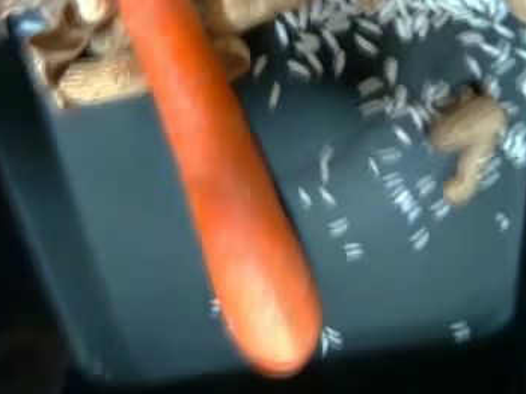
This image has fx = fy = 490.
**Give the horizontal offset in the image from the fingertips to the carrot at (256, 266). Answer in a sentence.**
The left/right gap between the gripper fingers and the carrot measures 0.010 meters left.

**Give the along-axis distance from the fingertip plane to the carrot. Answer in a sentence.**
Ignoring sideways offset, the carrot is ahead of the fingertips along the approach axis by 0.032 meters.

